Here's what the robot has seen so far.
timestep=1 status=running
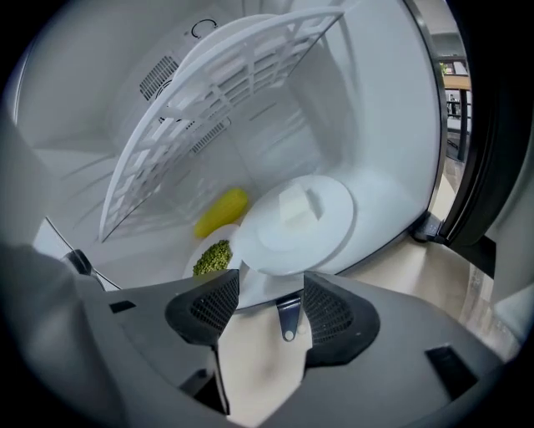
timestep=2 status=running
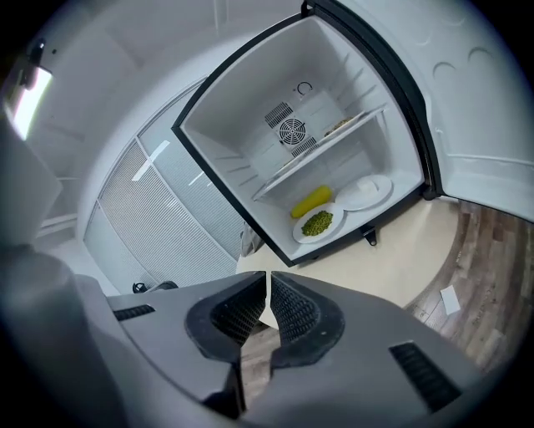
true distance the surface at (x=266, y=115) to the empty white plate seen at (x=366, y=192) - 14.4 inches
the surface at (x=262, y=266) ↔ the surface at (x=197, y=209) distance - 43.1 inches
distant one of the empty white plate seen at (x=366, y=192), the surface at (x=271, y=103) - the surface at (x=271, y=103)
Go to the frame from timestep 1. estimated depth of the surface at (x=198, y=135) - 6.2 inches
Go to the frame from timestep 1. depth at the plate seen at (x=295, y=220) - 5.2 inches
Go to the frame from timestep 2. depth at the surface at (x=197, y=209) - 48.7 inches
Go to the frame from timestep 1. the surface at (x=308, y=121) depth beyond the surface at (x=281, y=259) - 2.5 inches
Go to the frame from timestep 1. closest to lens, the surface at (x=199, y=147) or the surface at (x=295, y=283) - the surface at (x=295, y=283)
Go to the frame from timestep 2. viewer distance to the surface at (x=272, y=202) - 15.4 inches
